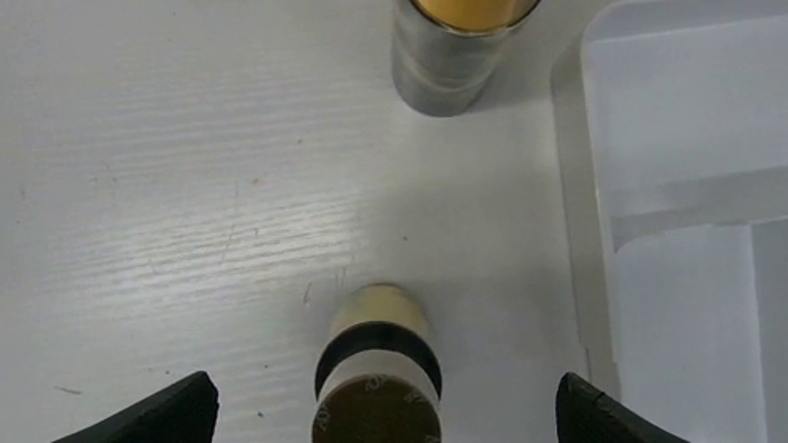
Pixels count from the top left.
Operator: What's the lateral misalignment of the white tray @ (x=740, y=124) relative to the jaws? Reply in plain English.
Robot: Estimate: 15.1 cm to the right.
Operator: Determine if the end effector, advanced 40 cm along its pointing direction, would still be short of the white tray @ (x=740, y=124). (Y/N)
Robot: N
